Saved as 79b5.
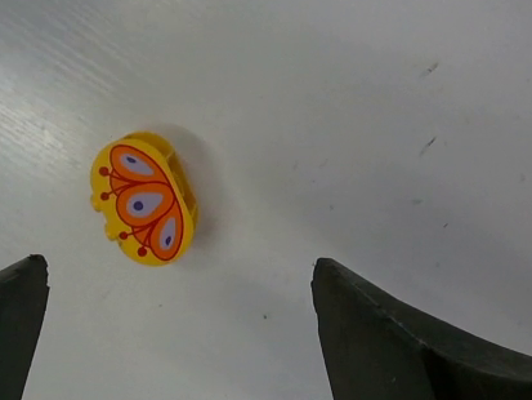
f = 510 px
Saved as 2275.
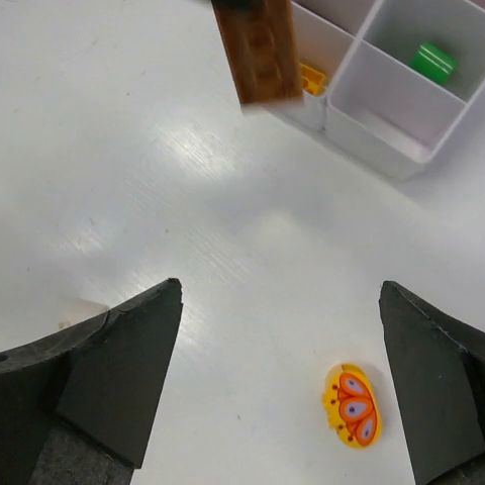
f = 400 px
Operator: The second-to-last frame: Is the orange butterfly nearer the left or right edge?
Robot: left
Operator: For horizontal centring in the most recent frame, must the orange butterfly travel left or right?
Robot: left
